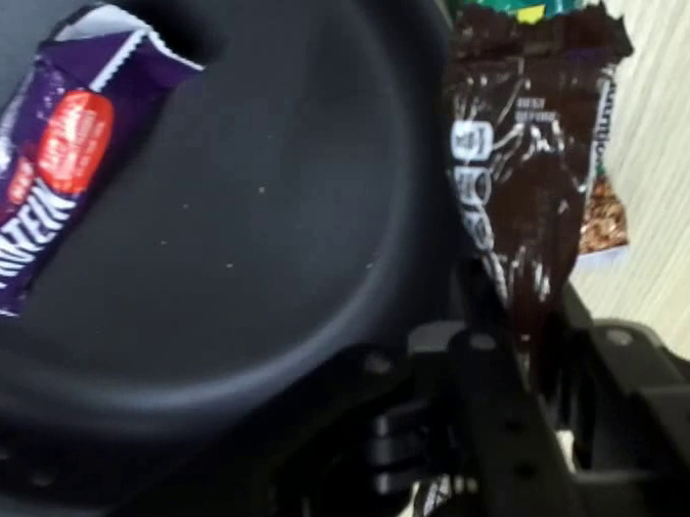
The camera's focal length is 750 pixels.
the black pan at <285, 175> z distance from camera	29 cm
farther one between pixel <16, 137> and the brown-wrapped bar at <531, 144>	Pixel <16, 137>
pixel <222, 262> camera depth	31 cm
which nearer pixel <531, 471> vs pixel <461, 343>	Pixel <531, 471>
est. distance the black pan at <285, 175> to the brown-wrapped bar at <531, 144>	17 cm
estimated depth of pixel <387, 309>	30 cm
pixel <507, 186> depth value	13 cm
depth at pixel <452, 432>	12 cm
